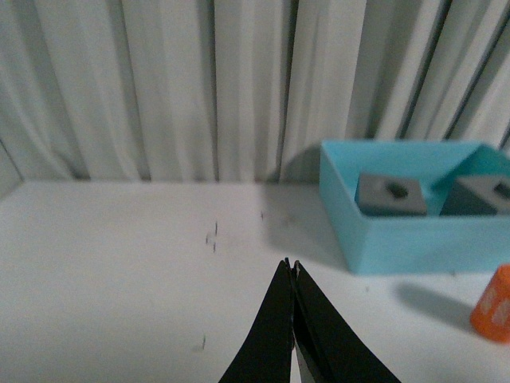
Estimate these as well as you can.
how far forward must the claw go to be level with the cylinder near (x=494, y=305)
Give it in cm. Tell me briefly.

Looks like 16.1 cm.

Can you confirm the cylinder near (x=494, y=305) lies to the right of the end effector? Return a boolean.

true

